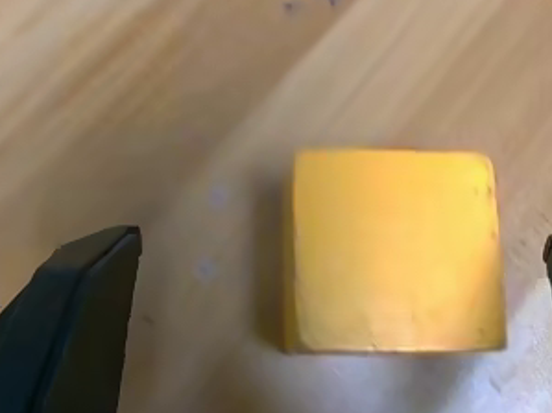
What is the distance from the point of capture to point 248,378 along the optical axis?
16.2 centimetres

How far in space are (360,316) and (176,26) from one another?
0.09 metres

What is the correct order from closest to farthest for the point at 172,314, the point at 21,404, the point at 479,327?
the point at 21,404 < the point at 479,327 < the point at 172,314

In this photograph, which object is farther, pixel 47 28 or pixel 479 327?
pixel 47 28

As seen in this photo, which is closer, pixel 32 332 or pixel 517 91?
pixel 32 332

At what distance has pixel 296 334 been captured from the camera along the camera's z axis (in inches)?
5.20

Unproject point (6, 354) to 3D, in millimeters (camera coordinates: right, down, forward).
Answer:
(-31, 17, 84)

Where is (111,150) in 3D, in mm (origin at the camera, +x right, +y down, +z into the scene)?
(-39, -13, 177)

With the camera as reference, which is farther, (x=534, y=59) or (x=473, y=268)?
(x=534, y=59)

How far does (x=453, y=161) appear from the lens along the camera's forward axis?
0.455 feet

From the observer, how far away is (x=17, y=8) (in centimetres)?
18.6

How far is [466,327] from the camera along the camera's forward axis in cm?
13.1

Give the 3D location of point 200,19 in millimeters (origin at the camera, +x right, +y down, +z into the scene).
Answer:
(-19, -47, 186)

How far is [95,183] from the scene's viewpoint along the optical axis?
174mm

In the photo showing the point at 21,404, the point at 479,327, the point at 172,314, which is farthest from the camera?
the point at 172,314

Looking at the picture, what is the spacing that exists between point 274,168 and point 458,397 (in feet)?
0.22

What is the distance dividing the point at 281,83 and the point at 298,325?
0.07m

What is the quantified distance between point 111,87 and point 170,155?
2.3 cm

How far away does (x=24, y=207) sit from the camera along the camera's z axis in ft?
0.57

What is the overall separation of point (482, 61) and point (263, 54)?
0.181 feet

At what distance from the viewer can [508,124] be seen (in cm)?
17.9

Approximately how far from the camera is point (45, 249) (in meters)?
0.17
